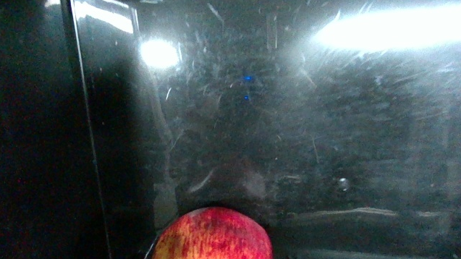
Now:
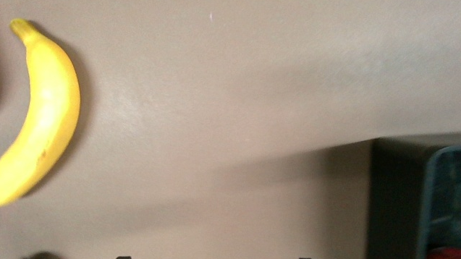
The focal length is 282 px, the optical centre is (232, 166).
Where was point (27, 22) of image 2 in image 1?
out of view
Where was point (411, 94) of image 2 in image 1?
out of view
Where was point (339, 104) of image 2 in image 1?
out of view
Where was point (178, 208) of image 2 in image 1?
out of view
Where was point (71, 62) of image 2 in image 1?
out of view
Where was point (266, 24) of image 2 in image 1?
out of view
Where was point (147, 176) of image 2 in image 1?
out of view
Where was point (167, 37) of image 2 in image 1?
out of view
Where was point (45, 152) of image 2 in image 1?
out of view
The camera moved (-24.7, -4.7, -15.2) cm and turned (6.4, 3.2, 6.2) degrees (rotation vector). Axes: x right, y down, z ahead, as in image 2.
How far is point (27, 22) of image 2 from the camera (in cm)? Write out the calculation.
Match in image 1: out of view, so can't triangulate
Estimated depth ≈ 26.8 cm
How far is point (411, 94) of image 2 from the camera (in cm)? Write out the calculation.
Match in image 1: out of view, so can't triangulate
Estimated depth ≈ 28.1 cm
